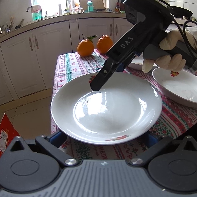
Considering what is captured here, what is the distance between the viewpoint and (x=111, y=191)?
3.7cm

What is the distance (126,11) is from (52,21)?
37.94 inches

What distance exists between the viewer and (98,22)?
0.974 m

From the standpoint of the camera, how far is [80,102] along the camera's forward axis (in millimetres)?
205

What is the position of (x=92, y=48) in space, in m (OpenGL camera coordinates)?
(-0.030, 0.225, -0.474)

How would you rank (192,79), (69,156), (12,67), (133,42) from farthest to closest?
(12,67)
(192,79)
(133,42)
(69,156)

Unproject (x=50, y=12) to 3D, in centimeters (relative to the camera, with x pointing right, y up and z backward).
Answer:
(-66.8, 118.9, -110.8)

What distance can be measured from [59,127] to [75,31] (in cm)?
110.5

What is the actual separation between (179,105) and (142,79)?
0.342 feet

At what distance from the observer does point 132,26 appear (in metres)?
1.092

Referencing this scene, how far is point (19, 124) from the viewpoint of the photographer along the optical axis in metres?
0.920

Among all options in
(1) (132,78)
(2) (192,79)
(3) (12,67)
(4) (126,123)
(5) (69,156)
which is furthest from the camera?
(3) (12,67)

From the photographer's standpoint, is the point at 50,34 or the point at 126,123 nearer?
the point at 126,123

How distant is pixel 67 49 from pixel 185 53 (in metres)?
1.092

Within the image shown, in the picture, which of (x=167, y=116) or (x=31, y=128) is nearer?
(x=167, y=116)

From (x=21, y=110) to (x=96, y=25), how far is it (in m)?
1.239

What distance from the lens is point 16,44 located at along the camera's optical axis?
2.581 feet

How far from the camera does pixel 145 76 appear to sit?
11.93 inches

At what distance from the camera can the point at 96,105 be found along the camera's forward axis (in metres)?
0.197

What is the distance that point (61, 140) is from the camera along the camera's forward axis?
11.9 centimetres

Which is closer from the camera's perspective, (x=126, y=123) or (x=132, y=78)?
(x=126, y=123)

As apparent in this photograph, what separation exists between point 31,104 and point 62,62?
981mm

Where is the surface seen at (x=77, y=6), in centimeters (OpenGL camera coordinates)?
(-29.3, 123.2, -112.9)
